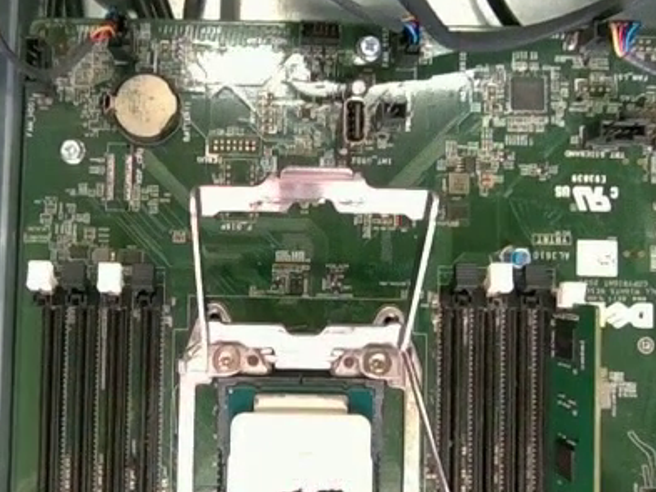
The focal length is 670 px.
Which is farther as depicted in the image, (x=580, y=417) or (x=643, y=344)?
(x=643, y=344)

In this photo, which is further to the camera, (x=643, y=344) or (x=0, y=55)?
(x=643, y=344)

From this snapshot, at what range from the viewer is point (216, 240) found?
20.8 centimetres

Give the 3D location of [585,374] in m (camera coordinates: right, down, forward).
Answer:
(0.071, 0.036, 0.190)

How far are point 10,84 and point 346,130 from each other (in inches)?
4.13

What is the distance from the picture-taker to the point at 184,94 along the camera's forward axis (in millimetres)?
210

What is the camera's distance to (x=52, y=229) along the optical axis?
0.204 metres

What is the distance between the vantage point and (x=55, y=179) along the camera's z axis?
204 millimetres

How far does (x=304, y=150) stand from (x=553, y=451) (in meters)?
0.119

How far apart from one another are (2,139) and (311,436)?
13.1 cm

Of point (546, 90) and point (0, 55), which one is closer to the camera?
point (0, 55)

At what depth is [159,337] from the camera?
0.202 meters

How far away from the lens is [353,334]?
20.4 cm

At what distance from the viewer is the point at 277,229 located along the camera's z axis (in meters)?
0.210

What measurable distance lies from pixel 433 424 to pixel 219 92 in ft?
0.410

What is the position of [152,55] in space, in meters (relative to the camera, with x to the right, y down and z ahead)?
(-0.057, -0.061, 0.210)

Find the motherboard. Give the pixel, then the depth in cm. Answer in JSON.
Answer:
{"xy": [524, 155], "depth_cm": 21.9}

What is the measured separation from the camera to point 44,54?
0.646 feet
